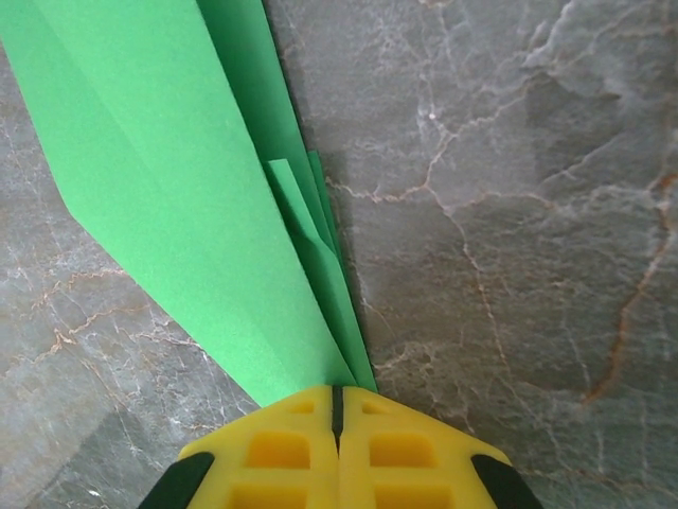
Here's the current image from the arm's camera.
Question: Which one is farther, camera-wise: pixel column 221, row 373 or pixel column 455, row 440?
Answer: The farther one is pixel column 221, row 373.

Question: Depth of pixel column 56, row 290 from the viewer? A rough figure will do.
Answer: Close to 6 inches.

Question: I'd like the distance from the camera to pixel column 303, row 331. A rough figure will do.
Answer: Somewhere near 3 inches.

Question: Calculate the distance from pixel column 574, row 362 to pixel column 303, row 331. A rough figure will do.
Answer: Just about 2 inches.

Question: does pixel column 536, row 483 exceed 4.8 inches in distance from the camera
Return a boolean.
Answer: False

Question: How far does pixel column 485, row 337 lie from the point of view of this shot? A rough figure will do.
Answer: Looks like 3 inches.

